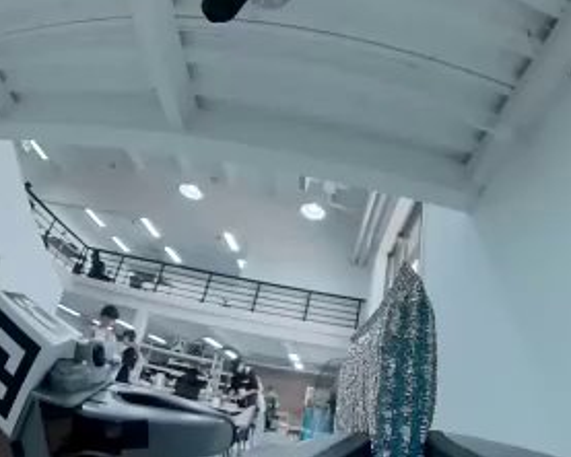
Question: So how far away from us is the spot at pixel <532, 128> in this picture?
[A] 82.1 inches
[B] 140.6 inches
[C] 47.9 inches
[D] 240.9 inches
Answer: [C]

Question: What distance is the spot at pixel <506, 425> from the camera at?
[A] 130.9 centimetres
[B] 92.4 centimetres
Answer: [B]

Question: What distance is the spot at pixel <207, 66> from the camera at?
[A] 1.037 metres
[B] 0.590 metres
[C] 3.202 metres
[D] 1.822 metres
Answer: [D]

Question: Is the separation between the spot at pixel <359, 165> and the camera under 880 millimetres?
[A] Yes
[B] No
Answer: [B]

